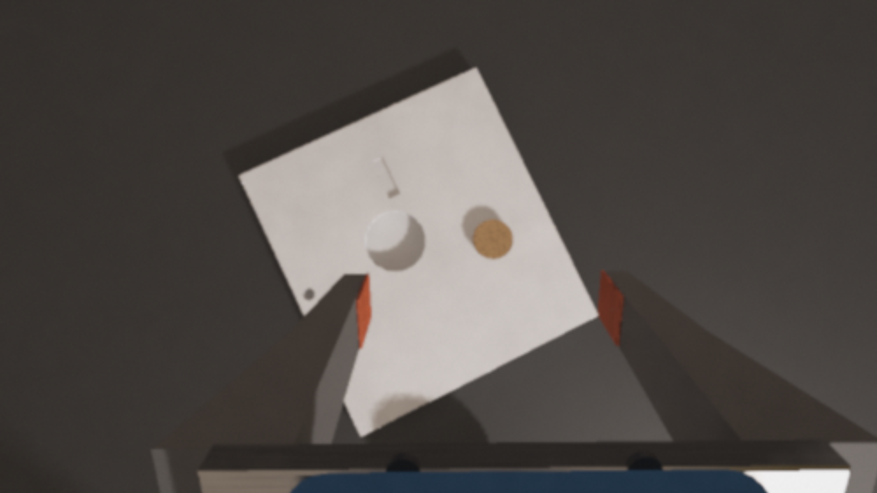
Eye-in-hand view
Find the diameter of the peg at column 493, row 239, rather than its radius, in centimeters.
2.8
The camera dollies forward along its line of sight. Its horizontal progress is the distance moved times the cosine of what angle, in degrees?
88
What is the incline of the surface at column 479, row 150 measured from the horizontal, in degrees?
0
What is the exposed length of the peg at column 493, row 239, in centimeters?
0.7
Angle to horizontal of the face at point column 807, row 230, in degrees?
0
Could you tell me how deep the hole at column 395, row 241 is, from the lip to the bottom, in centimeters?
1.1
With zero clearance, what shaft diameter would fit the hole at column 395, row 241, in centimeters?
4.4
